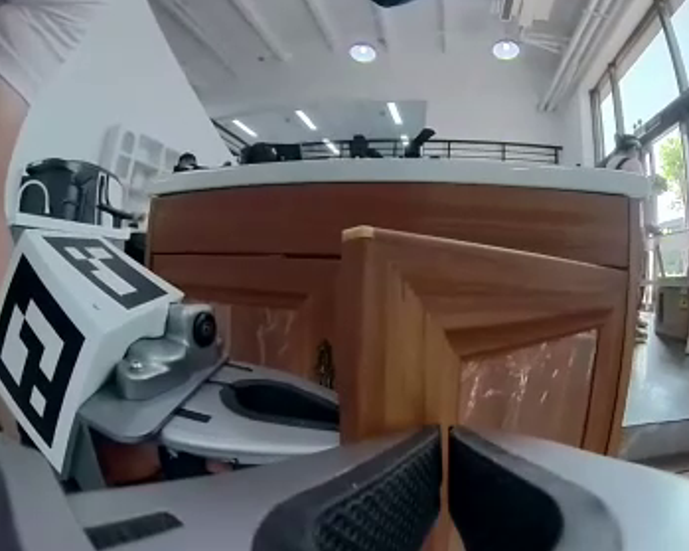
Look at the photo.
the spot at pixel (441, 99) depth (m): 6.57
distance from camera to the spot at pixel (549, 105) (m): 5.40
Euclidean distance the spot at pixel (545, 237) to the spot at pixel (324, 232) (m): 0.22
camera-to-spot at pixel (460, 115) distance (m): 6.41
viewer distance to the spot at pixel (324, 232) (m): 0.32
